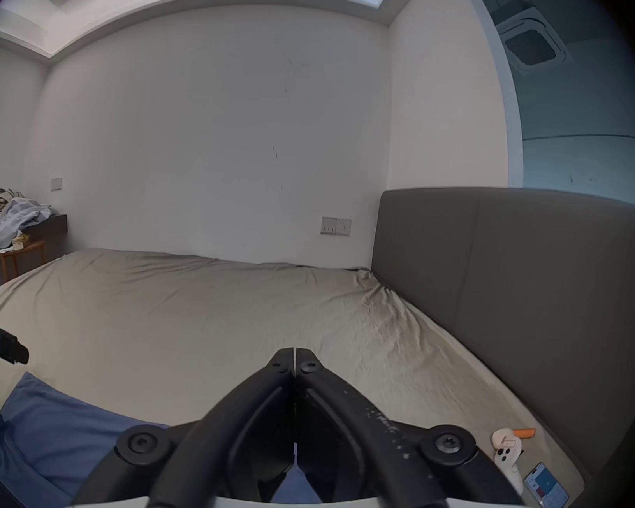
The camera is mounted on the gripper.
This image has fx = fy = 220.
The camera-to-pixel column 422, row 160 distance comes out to 915 millimetres.
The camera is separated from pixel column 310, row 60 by 1011 millimetres.
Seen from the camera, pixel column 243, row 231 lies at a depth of 1182 millimetres.
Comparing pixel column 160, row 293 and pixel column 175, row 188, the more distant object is pixel column 175, row 188.
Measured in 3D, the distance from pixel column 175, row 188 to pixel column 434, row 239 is 1316 millimetres.
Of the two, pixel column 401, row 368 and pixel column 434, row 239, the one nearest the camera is pixel column 401, row 368.
